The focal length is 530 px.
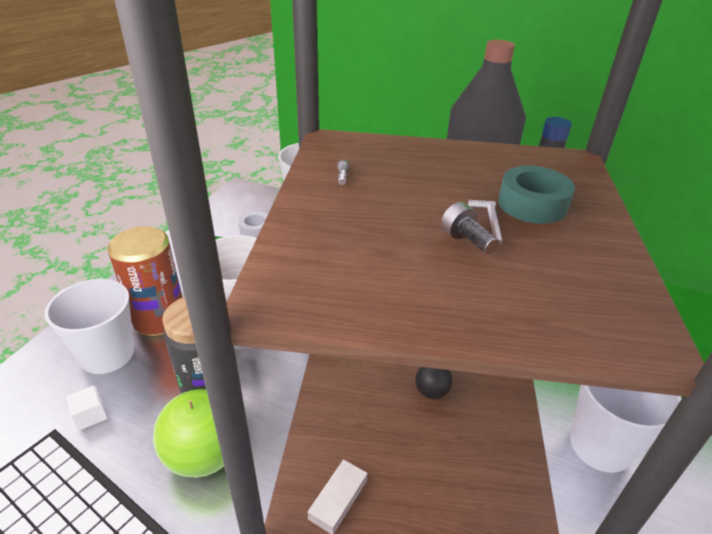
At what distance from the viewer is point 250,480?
36.7 centimetres

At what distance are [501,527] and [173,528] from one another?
290mm

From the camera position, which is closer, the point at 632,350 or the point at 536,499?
the point at 632,350

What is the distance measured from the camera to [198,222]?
23.3 cm

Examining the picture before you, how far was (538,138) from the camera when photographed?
899 millimetres

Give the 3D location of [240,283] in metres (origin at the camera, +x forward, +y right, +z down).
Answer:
(0.317, -0.068, 0.010)

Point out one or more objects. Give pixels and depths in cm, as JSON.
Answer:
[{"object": "hex key", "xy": [491, 214], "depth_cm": 37.4}, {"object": "block", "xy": [337, 497], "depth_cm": 47.5}, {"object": "cup", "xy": [89, 311], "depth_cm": 62.2}, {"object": "bolt", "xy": [343, 171], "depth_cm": 41.2}]

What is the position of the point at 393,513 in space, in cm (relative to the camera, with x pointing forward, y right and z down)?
(47.8, 3.4, 22.1)

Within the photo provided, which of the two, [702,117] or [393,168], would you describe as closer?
[393,168]

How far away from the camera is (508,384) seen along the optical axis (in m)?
0.597

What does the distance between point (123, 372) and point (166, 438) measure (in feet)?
0.559

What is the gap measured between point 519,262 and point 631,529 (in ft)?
0.594

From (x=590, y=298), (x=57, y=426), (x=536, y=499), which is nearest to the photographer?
(x=590, y=298)

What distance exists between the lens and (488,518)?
477 mm

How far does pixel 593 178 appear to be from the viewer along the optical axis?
1.405ft

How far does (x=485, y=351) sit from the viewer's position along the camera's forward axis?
0.914 ft

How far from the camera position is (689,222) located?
88.2cm

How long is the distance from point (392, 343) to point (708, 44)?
0.737 metres
